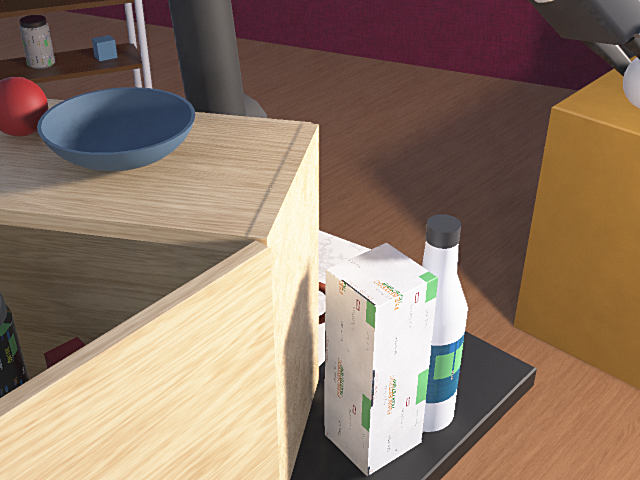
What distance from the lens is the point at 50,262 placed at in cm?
86.8

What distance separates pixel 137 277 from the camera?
856mm

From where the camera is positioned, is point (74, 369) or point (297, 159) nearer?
point (74, 369)

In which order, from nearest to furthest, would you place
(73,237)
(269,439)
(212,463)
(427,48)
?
1. (212,463)
2. (269,439)
3. (73,237)
4. (427,48)

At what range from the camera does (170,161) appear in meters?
0.66

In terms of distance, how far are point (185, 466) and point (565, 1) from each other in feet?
1.65

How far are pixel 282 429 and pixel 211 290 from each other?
8.94 inches

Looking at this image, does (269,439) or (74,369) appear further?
(269,439)

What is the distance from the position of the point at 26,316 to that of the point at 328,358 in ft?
1.23

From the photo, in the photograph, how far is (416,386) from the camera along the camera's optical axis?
0.76 m

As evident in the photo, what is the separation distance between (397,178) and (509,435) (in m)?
1.20

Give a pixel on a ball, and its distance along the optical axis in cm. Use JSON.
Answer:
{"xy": [20, 106], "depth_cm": 66.6}

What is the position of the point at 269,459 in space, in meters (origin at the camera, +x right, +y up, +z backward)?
(-0.041, -0.179, -0.667)

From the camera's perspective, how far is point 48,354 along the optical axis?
84.4cm

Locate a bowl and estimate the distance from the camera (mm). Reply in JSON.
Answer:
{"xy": [117, 127], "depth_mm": 697}

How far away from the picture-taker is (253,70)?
12.055ft

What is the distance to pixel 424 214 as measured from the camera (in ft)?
8.76

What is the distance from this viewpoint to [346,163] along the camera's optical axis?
2.96 meters

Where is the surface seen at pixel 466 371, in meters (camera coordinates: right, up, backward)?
(0.161, -0.145, -0.900)
